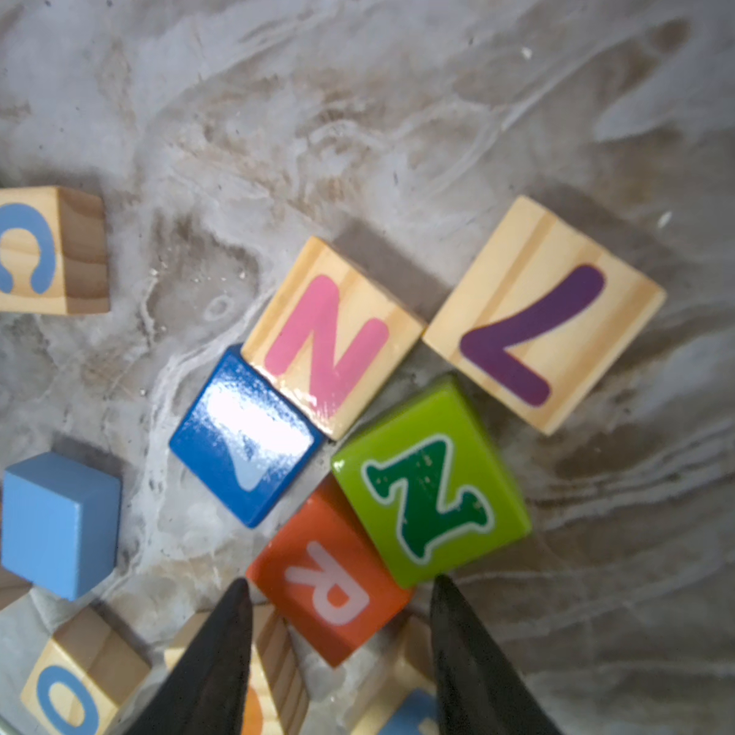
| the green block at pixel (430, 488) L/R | right |
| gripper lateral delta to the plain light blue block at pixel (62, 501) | 7.7 cm to the left |
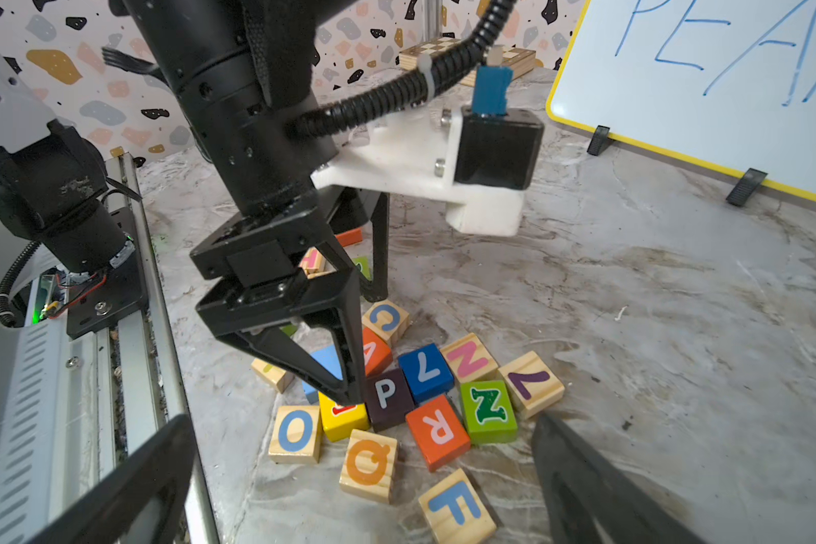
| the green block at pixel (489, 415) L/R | right |
